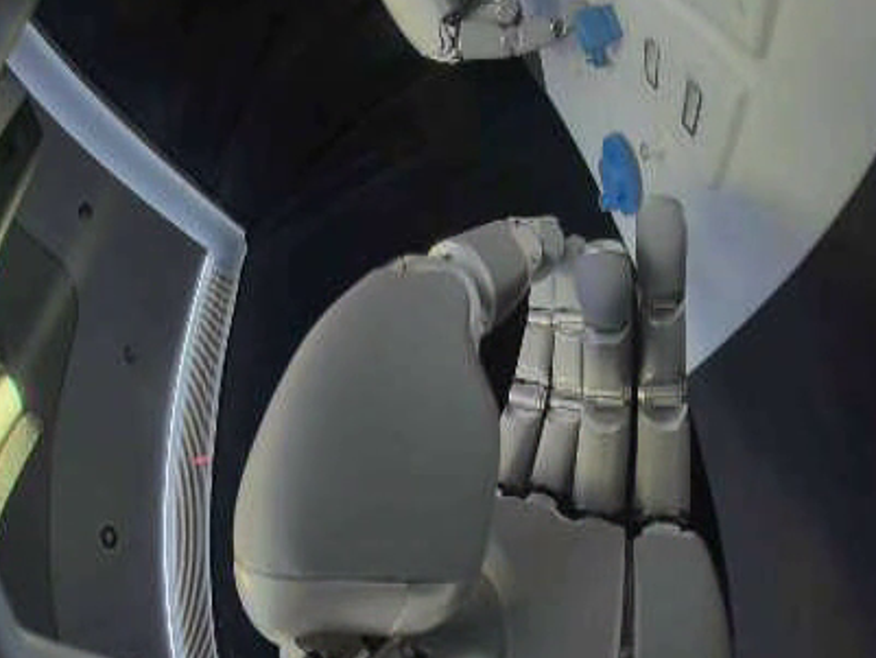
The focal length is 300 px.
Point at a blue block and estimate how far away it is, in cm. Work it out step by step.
Pixel: (621, 173)
Endpoints: (618, 134), (623, 212)
Size in pixels = sqrt((623 - 618)^2 + (212 - 134)^2) = 78 px
True size ≈ 5.5 cm
Depth = focal length * true size / size in pixels = 300 * 5.5 / 78 = 21.2 cm
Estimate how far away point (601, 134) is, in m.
0.254
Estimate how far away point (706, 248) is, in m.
0.144
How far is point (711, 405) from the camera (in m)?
0.182
